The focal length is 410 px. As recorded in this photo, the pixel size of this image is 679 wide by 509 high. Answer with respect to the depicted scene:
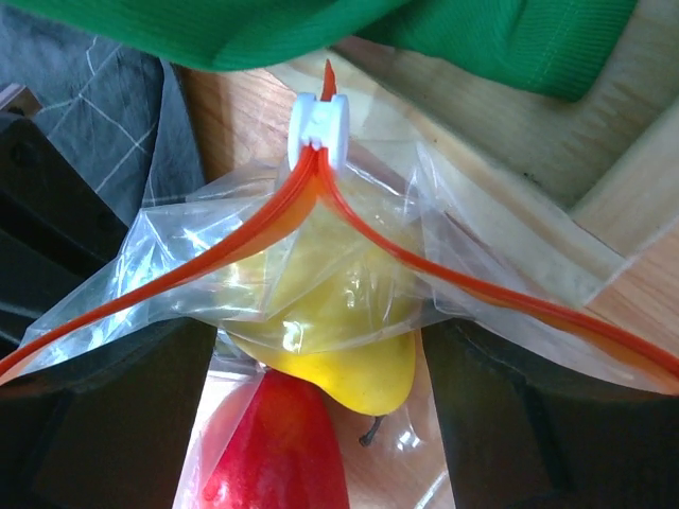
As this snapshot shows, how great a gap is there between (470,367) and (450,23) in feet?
0.33

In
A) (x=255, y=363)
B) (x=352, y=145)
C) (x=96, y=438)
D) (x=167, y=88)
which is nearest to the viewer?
(x=96, y=438)

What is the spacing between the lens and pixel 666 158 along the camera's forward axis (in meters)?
0.08

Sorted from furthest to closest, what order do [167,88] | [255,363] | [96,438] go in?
[167,88]
[255,363]
[96,438]

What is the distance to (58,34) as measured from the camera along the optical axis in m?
0.23

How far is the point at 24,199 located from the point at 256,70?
11.3 cm

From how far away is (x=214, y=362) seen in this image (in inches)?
6.54

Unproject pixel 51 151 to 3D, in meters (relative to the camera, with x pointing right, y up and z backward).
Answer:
(-0.092, 0.033, -0.132)

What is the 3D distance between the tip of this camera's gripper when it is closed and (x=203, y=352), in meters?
0.04

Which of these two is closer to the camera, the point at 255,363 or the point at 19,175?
the point at 19,175

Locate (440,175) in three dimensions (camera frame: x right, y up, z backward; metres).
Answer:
(0.026, 0.019, -0.102)

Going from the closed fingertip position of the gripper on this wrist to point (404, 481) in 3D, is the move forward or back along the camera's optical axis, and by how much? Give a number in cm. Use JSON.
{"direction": "forward", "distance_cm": 2.9}

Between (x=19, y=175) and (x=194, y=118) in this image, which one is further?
(x=194, y=118)

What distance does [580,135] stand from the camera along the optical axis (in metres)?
0.13

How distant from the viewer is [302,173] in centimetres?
9.7

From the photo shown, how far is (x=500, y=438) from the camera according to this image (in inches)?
3.13

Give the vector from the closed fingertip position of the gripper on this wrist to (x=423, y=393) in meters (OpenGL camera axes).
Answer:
(0.042, -0.039, -0.020)

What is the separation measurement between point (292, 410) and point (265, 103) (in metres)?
0.14

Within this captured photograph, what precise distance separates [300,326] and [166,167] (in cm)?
13.6

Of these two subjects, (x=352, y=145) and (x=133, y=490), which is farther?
(x=352, y=145)

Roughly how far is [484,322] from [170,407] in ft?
0.29

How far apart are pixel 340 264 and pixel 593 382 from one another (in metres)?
0.07

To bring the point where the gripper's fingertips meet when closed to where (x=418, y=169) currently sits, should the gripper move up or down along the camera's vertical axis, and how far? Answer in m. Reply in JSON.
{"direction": "up", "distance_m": 0.041}

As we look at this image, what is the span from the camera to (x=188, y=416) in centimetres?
12.0

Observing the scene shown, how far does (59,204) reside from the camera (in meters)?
0.13

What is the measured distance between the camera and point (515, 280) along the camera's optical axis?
0.327 ft

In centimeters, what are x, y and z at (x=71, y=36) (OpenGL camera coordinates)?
(-14.8, 12.1, -22.9)
